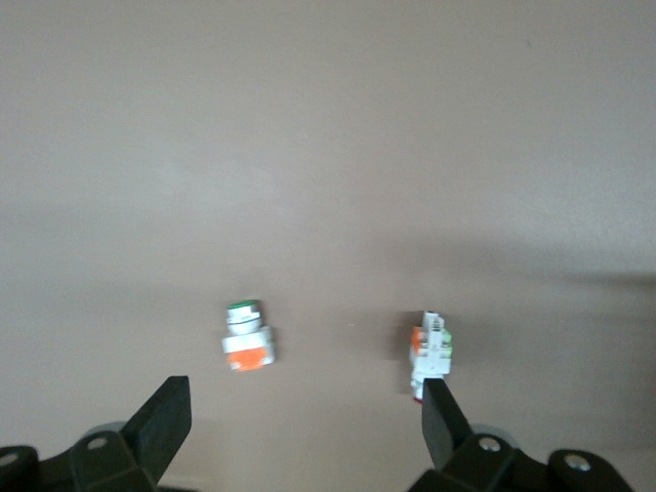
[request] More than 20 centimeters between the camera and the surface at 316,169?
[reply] yes
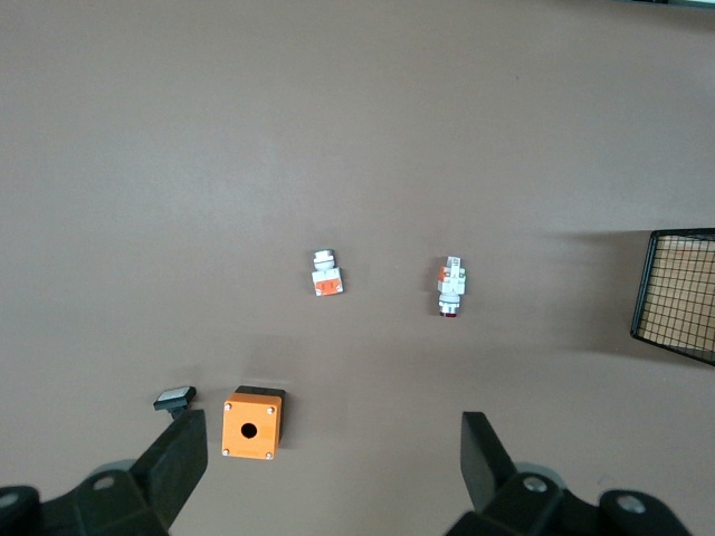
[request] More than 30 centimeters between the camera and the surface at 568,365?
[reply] yes
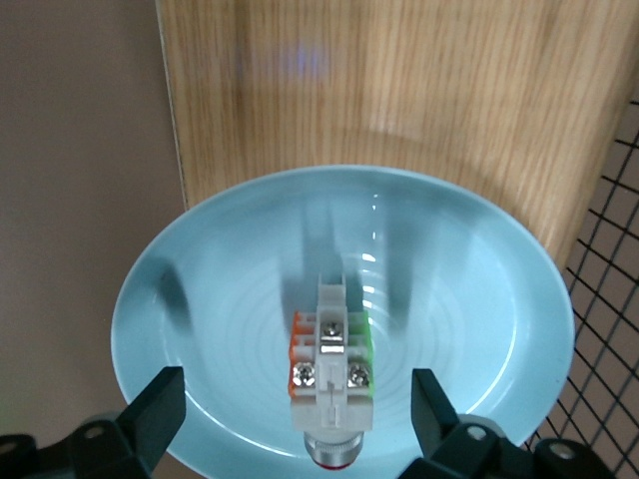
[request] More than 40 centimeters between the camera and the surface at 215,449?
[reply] no
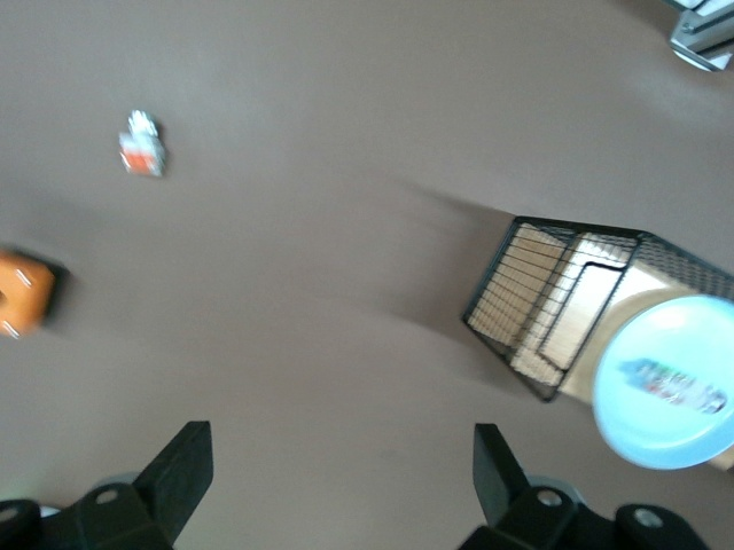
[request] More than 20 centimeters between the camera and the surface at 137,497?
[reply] no
